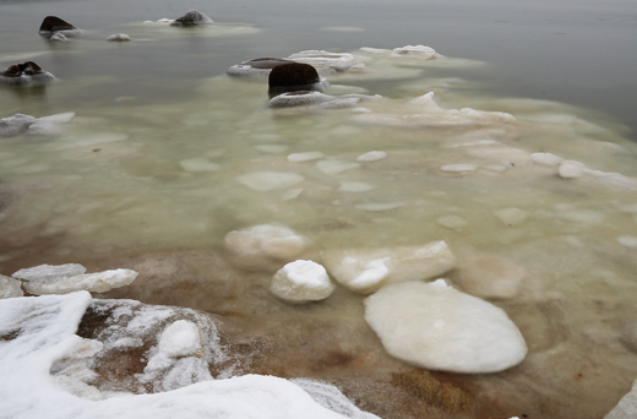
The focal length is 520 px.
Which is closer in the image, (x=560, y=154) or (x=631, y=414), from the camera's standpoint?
(x=631, y=414)

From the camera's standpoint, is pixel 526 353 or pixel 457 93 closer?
pixel 526 353

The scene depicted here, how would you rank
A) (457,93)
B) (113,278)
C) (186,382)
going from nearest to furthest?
(186,382), (113,278), (457,93)

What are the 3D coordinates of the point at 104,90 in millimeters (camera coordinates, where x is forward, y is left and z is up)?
(8636, 2960, 1642)

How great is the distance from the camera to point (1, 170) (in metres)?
4.80

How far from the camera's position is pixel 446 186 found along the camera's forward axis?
4030mm

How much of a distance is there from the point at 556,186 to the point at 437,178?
0.95m

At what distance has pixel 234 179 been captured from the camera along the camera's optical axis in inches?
175

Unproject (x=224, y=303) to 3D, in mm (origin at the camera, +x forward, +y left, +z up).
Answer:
(2630, 436, -464)

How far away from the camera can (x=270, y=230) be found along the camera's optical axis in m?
3.38

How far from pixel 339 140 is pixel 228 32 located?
42.2ft

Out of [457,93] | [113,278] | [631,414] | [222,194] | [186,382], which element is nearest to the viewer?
[631,414]

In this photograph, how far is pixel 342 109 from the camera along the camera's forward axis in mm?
6774

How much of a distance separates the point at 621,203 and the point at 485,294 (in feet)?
5.70

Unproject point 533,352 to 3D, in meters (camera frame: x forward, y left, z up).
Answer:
(2.06, -0.92, -0.61)

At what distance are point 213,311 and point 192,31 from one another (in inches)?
655

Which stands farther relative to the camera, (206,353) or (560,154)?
(560,154)

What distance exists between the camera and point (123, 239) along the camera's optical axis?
3403mm

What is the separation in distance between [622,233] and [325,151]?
2831 mm

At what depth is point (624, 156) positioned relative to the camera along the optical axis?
469 centimetres

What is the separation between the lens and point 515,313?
2347mm

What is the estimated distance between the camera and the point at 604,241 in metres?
2.96

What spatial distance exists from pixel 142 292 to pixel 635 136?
5255 millimetres
